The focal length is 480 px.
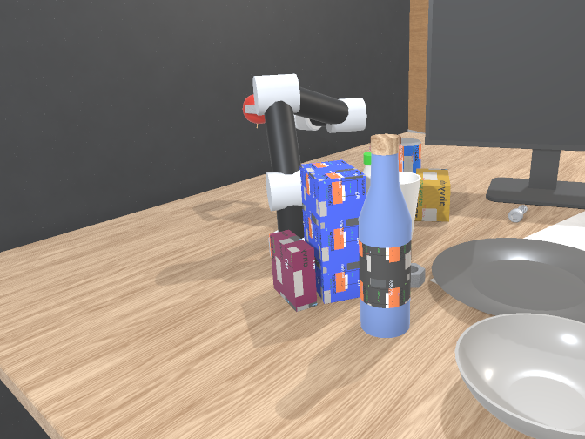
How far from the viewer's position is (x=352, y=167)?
2.074ft

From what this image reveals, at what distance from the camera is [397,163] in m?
0.507

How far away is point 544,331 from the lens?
1.606ft

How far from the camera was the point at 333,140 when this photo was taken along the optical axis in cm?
150.1

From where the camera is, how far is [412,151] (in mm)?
1003

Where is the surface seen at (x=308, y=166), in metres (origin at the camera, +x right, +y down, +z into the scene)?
(0.022, -0.071, 0.651)

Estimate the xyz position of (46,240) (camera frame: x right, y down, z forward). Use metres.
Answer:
(-0.460, 0.040, 0.944)

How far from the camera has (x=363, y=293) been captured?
0.556 m

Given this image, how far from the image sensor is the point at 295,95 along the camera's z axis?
0.754 m

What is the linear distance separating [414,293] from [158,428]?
1.183 ft

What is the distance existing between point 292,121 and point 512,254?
0.400 meters

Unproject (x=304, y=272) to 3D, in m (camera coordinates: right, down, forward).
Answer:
(0.015, 0.067, 0.614)

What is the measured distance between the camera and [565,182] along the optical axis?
104.2cm

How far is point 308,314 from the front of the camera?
24.45 inches
